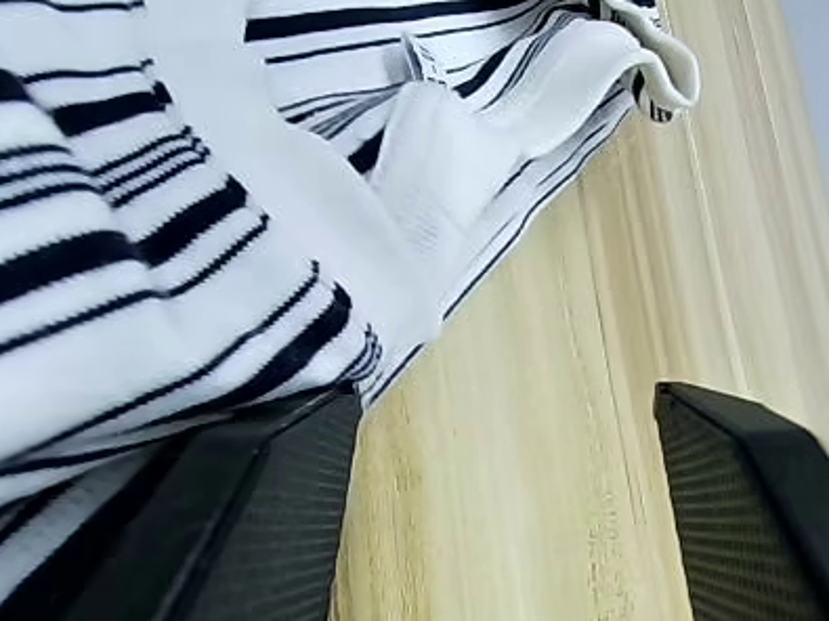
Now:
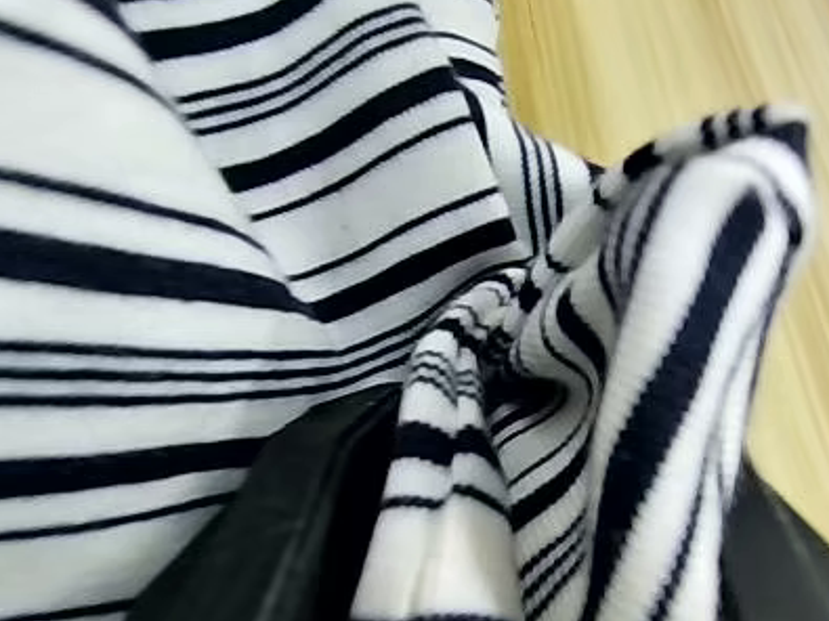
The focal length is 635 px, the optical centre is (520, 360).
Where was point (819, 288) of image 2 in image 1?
[622, 181]
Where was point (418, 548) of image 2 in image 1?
out of view
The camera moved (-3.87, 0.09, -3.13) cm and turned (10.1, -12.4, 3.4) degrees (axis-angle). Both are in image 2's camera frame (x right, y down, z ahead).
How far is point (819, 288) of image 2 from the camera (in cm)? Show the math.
In image 1: (622, 181)
Lens distortion: small
Corrected for the turn = (622, 181) rotated by (-10.1, 12.4, -3.4) degrees = (756, 281)
Parallax in x = 756 - 819 = -63 px
Pixels from centre = 756 - 520 = 236 px
Depth = (focal length * move right - pixels from centre * move ahead) / parallax = (635 * (-3.87) - 236 * (-3.13)) / (-63) = (-2457.45 - (-738.68)) / (-63) = -1718.77 / (-63) = 27.3 cm
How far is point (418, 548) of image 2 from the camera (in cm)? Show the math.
In image 1: out of view, so can't triangulate
Estimated depth: about 6.2 cm
